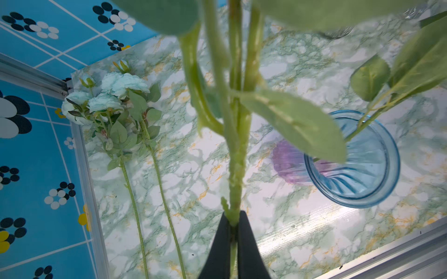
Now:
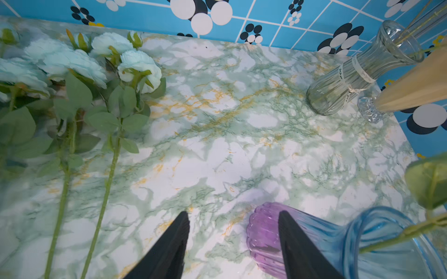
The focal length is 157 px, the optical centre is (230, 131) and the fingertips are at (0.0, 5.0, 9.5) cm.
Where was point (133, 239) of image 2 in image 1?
[199, 179]
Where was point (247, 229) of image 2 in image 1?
[273, 160]
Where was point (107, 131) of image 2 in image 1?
[161, 120]
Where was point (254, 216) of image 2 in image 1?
[277, 149]
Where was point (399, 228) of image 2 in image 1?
[355, 121]
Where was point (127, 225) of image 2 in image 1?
[193, 172]
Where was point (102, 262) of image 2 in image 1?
[187, 193]
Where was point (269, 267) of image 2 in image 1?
[297, 178]
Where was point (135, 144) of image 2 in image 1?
[180, 123]
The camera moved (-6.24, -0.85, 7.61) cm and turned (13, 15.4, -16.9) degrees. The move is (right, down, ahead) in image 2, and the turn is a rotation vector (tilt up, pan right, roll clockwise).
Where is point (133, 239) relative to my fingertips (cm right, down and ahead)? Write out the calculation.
In image 1: (199, 179)
Lens distortion: small
Without the rotation = (199, 179) rotated by (-13, -15.4, 16.9) degrees = (124, 209)
Parallax in y = 209 - 239 = -30 px
Pixels from centre = 209 - 131 = 78 px
Depth = (focal length · move down - pixels from centre · move ahead) / parallax = (157 · (-0.85) - 78 · 7.61) / (-30) = (-133.45 - 593.58) / (-30) = -727.03 / (-30) = 24.2 cm
Right of the camera ≈ -15.2 cm
Down from the camera ≈ 15.7 cm
Offset = (right, down, depth) - fingertips = (-15.2, 15.7, 24.2) - (0.0, 5.0, 9.5) = (-15.2, 10.7, 14.7) cm
Between the fingers? no
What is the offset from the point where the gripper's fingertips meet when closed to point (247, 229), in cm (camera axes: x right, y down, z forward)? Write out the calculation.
In image 1: (273, 160)
Lens distortion: small
Without the rotation = (273, 160) rotated by (-13, -15.4, 16.9) degrees = (216, 203)
Parallax in x = 216 - 247 = -31 px
Pixels from centre = 216 - 230 = -14 px
Depth = (focal length · move right - pixels from centre · move ahead) / parallax = (157 · (-6.24) - (-14) · 7.61) / (-31) = (-979.68 - (-106.54)) / (-31) = -873.14 / (-31) = 28.2 cm
Right of the camera ≈ 2.9 cm
Down from the camera ≈ 16.7 cm
Offset = (right, down, depth) - fingertips = (2.9, 16.7, 28.2) - (0.0, 5.0, 9.5) = (2.9, 11.7, 18.7) cm
Between the fingers? no
